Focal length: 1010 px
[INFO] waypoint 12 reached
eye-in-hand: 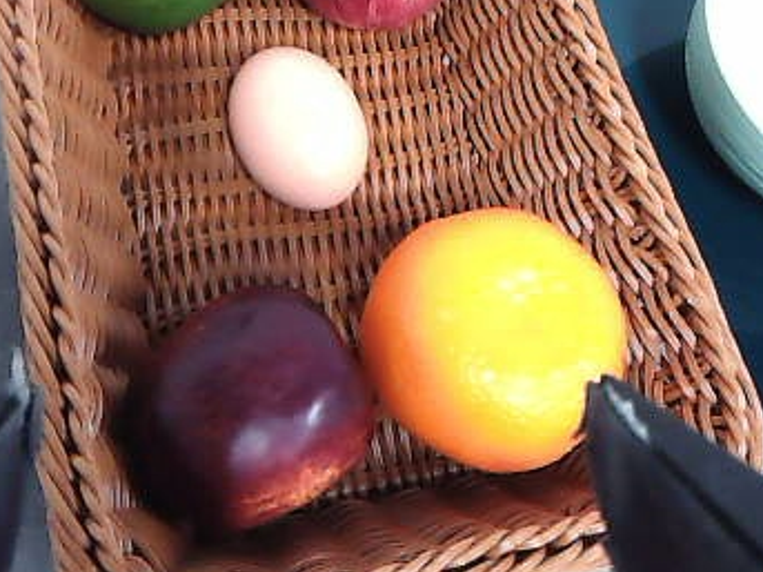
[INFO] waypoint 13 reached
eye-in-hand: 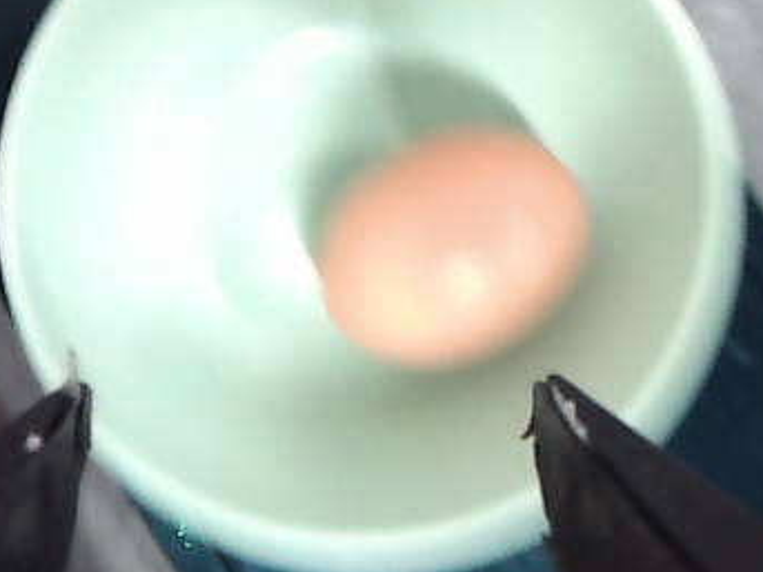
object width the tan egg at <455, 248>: 2.5 inches
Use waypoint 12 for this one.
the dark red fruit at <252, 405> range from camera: 10.3 inches
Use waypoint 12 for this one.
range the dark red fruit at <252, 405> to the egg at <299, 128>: 3.9 inches
